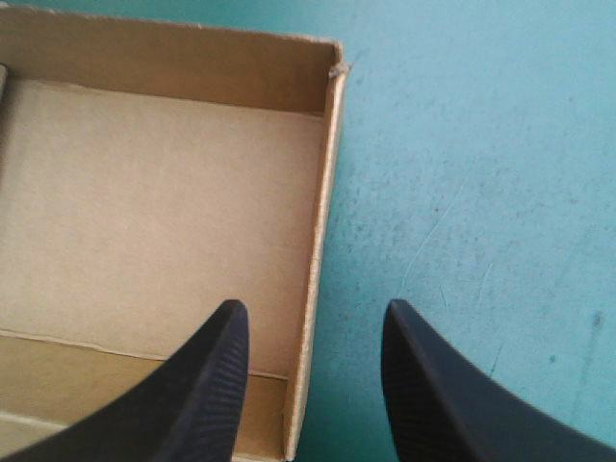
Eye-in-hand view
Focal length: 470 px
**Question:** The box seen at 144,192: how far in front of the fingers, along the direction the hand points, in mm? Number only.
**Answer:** 202

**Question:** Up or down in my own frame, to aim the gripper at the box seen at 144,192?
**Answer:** down

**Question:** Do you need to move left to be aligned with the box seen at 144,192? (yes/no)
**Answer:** Yes

